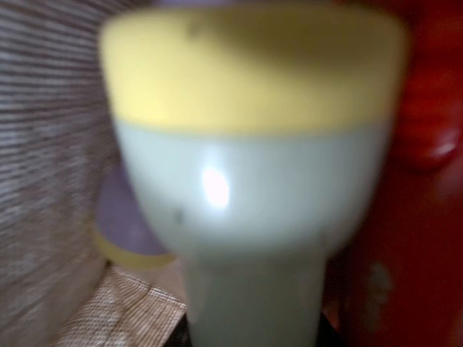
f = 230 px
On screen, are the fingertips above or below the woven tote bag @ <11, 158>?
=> In the photo, the fingertips are below the woven tote bag @ <11, 158>.
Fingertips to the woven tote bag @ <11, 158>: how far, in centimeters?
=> I'd put it at 9.3 cm.
